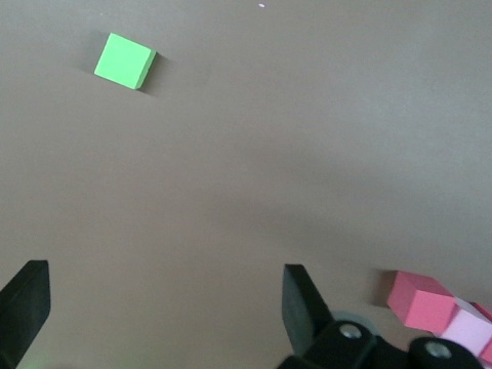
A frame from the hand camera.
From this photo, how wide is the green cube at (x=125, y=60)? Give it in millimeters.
64 millimeters
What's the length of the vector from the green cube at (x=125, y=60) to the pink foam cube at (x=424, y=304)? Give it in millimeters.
552 millimeters
